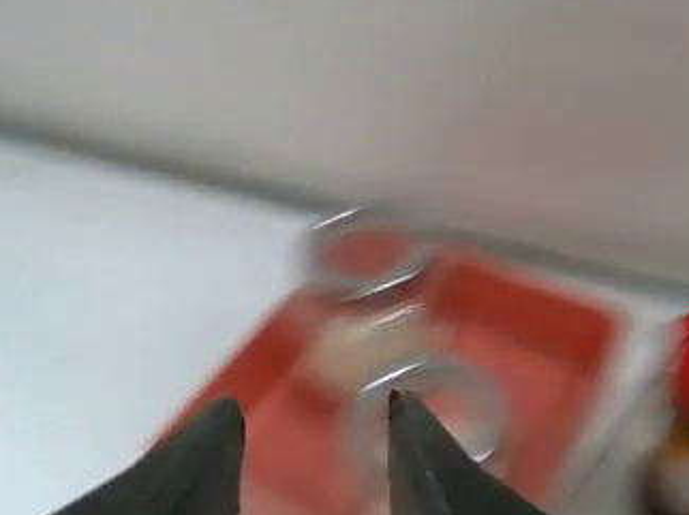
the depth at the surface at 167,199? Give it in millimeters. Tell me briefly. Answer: The range from the camera to the surface at 167,199 is 647 mm.
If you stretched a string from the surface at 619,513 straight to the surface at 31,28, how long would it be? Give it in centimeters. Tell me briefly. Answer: As the crow flies, the surface at 619,513 to the surface at 31,28 is 55.5 cm.
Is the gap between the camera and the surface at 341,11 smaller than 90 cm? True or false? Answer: True.
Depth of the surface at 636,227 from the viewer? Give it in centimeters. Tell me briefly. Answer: The surface at 636,227 has a depth from the camera of 54.5 cm.
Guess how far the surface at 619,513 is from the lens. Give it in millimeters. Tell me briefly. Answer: The estimated depth of the surface at 619,513 from the camera is 436 mm.
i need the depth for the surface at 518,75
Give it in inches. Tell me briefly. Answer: In this image, the depth of the surface at 518,75 is roughly 19.9 in.
